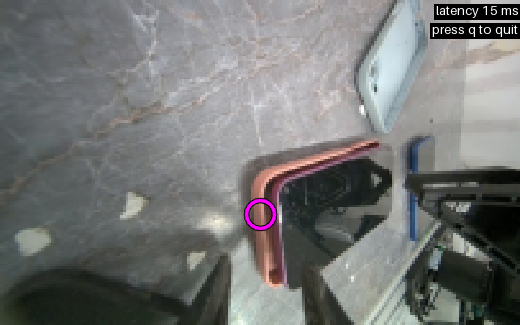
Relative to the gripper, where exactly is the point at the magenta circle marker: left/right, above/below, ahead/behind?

left: 0.2 cm, then up: 1.3 cm, then forward: 2.1 cm

